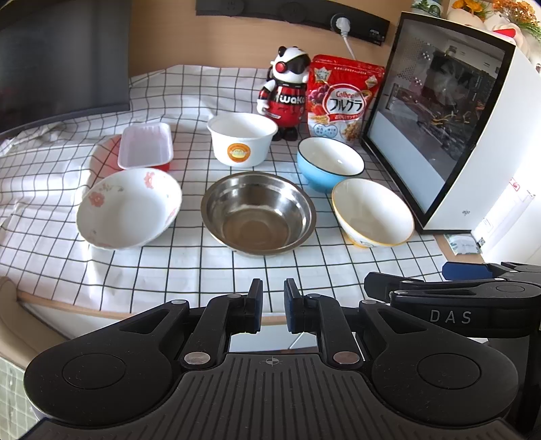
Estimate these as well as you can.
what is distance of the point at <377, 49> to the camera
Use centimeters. 54.4cm.
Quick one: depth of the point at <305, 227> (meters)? 0.374m.
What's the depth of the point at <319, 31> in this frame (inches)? 20.0in.
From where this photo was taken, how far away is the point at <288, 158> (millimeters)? 581mm.
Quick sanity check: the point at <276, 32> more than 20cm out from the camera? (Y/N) Y.
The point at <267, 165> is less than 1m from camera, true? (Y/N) Y.
